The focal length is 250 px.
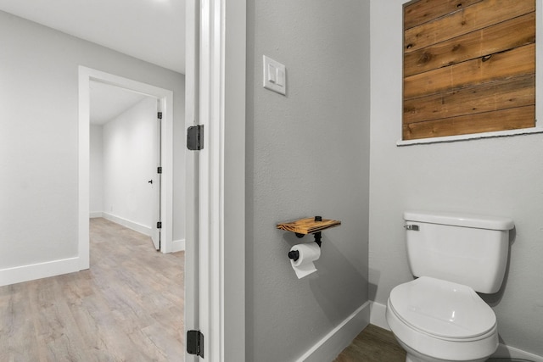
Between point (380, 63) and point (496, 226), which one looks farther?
point (380, 63)

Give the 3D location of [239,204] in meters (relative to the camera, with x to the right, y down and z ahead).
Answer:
(-0.11, 0.08, 0.84)

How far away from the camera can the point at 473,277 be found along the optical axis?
3.84 feet

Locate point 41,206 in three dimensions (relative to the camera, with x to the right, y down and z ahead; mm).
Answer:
(-2174, 240, 2346)

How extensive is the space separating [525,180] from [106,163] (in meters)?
7.07

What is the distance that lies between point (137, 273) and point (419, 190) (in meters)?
2.58

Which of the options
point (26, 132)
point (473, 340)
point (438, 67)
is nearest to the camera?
point (473, 340)

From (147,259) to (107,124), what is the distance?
14.9 ft

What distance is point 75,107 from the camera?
2498 mm

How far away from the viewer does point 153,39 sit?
2.54 meters

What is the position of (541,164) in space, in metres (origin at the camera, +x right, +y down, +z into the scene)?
(1.24, -0.08, 1.14)

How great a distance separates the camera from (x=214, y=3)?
0.82m

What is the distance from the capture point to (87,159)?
2572mm

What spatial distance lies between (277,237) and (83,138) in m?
2.56

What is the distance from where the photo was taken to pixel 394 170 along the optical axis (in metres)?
1.56

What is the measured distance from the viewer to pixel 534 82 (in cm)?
116

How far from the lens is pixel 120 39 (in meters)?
2.53

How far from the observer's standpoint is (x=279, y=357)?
100cm

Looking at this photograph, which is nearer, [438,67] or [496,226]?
[496,226]

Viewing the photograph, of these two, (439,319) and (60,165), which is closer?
(439,319)

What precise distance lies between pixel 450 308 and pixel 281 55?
1.22 meters

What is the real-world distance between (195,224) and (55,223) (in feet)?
7.89

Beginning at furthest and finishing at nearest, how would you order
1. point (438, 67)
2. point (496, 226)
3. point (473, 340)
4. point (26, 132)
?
point (26, 132), point (438, 67), point (496, 226), point (473, 340)
